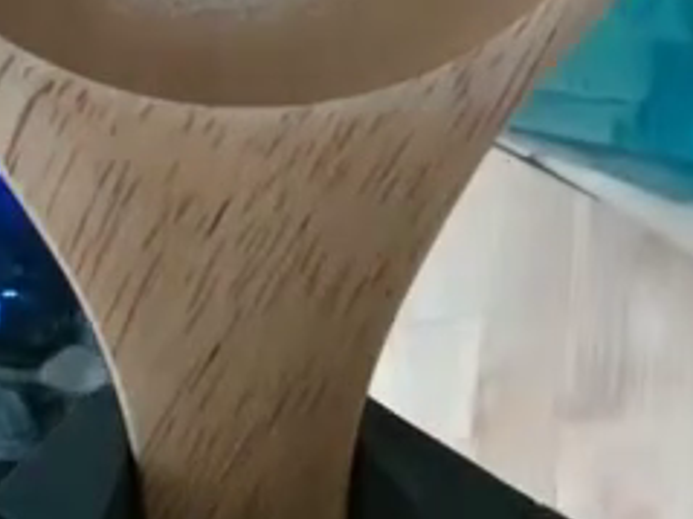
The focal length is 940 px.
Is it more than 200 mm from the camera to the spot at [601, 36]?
yes

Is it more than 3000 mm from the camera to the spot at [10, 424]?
no

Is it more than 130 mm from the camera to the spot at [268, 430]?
no

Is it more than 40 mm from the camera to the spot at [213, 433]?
yes

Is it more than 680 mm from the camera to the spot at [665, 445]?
no

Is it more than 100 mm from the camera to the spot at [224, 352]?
no

